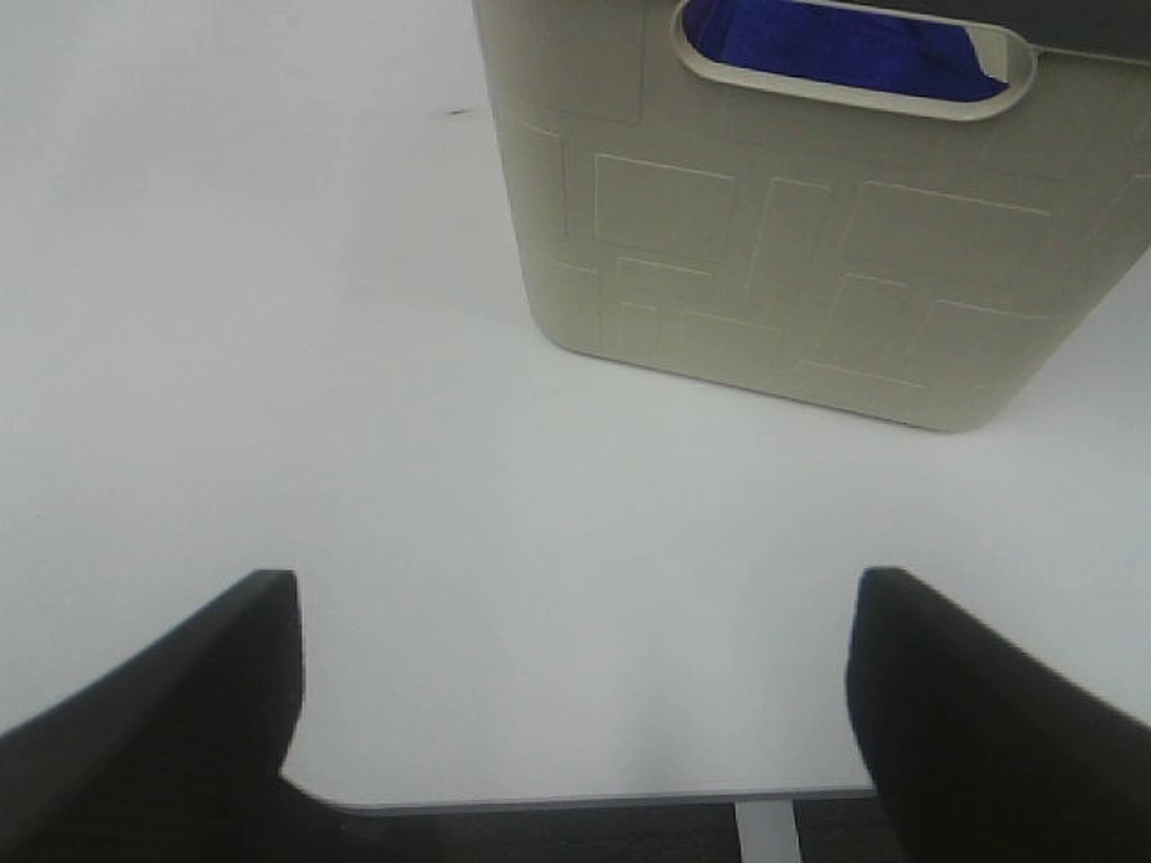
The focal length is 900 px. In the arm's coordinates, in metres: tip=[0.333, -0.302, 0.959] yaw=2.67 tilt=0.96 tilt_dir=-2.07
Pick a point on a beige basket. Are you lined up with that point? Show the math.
Beige basket: pixel (792, 236)
Going straight down, the gripper lands at: (538, 838)
Error right in the image ~ 0.070 m
Error up in the image ~ 0.145 m
Image right, in the arm's axes = (cos(yaw), sin(yaw)) = (cos(2.67), sin(2.67)) = (-0.891, 0.454)
Image up, in the arm's axes = (-sin(yaw), cos(yaw)) = (-0.454, -0.891)
Move = error right * image right + error up * image up = 0.070 * (-0.891, 0.454) + 0.145 * (-0.454, -0.891) = (-0.128, -0.097) m
New position = tip + move = (0.333, -0.302) + (-0.128, -0.097) = (0.205, -0.399) m
Distance to move = sqrt((-0.128)**2 + (-0.097)**2) = 0.161 m
Lined up (within 0.02 m)? 0.161 >= 0.02, so no
